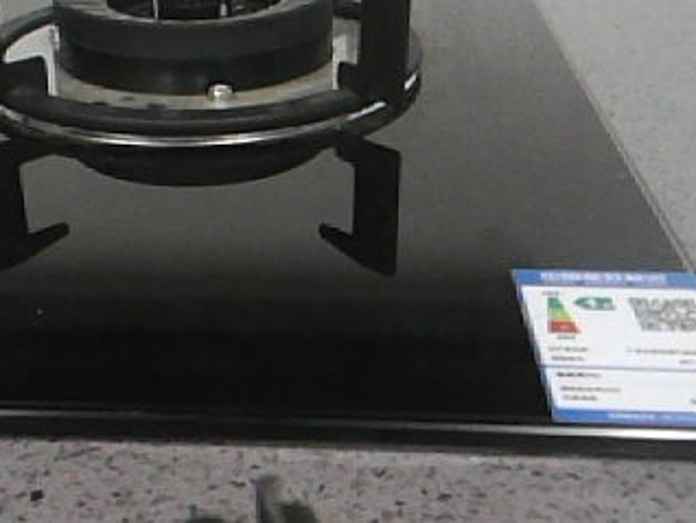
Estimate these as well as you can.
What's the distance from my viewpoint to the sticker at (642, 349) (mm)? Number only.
261
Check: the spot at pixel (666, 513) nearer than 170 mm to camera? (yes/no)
no
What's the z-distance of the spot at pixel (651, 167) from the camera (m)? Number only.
0.379
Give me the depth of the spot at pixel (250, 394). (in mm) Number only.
239
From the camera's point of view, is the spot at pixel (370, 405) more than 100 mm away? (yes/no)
yes
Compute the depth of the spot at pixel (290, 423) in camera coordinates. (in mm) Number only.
232
